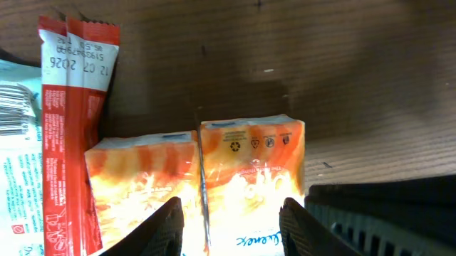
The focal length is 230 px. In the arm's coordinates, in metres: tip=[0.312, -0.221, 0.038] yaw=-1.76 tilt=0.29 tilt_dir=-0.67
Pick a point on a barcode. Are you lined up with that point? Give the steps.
Barcode: pixel (15, 96)
Where the gripper would land: (222, 188)
Offset right in the image ≈ -0.092 m
Offset up in the image ≈ 0.044 m
Image right, in the arm's axes = (cos(yaw), sin(yaw)) = (cos(-1.76), sin(-1.76)) = (-0.188, -0.982)
Image up, in the arm's axes = (-sin(yaw), cos(yaw)) = (0.982, -0.188)
Move = offset right * image right + offset up * image up = -0.092 * (-0.188, -0.982) + 0.044 * (0.982, -0.188) = (0.061, 0.082) m
Target = tip + move = (0.312, -0.221) + (0.061, 0.082) = (0.373, -0.139) m
Distance to move = sqrt(0.061^2 + 0.082^2) = 0.102 m
Lined up (within 0.02 m)? 0.102 >= 0.02, so no
